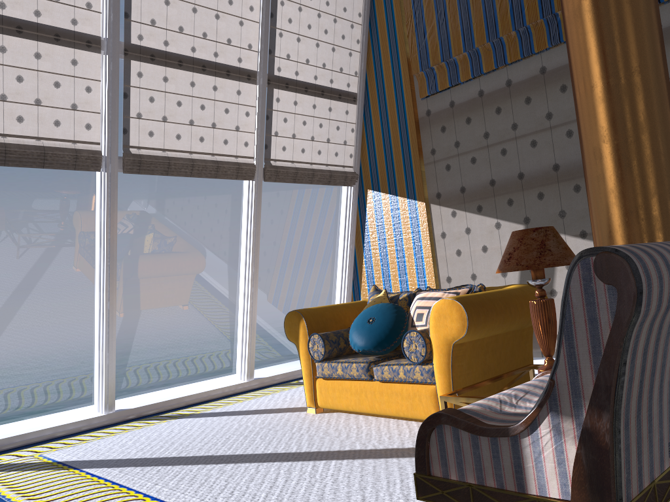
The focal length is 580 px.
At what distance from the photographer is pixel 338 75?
21.5 feet

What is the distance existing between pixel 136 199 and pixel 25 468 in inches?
976

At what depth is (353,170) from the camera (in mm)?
6896

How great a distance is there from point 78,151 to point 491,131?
3.75 m

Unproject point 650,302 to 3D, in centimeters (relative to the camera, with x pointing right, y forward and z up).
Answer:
(76, 146, -12)

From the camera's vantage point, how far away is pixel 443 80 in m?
5.99

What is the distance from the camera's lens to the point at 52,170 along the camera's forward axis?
25160mm

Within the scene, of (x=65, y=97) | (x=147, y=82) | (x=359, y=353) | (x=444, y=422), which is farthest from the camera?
(x=147, y=82)

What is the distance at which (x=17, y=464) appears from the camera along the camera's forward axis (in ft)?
13.1

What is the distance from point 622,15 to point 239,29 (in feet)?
12.0

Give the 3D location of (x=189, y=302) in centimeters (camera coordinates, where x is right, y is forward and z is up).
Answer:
(-762, 2799, -221)

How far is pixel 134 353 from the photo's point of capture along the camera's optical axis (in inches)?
1041

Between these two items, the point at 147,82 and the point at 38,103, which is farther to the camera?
the point at 147,82

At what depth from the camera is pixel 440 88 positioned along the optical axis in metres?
6.03

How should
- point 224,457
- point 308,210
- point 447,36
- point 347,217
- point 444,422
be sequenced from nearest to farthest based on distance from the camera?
point 444,422 → point 224,457 → point 447,36 → point 347,217 → point 308,210

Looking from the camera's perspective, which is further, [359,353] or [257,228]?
[257,228]

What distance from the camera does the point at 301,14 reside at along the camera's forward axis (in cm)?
607

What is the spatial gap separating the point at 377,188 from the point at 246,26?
2258 mm

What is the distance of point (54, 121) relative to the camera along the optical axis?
14.9 ft

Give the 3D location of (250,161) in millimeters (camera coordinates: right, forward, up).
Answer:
(-977, 5871, 973)

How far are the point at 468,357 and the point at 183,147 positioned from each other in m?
3.29

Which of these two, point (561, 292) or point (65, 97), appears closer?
point (65, 97)

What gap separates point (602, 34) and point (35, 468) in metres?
4.36
